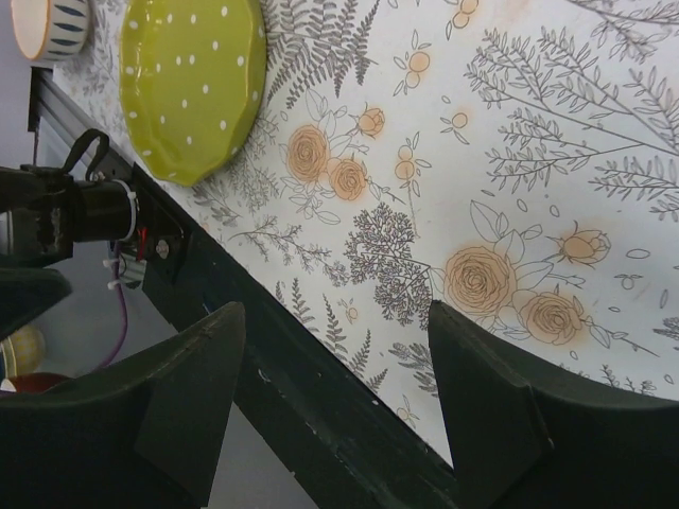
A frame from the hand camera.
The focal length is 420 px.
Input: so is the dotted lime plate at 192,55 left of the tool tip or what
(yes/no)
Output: Yes.
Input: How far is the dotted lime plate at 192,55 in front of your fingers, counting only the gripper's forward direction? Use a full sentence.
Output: Ignoring sideways offset, the dotted lime plate at 192,55 is ahead of the fingertips along the gripper's axis by 10.8 in.
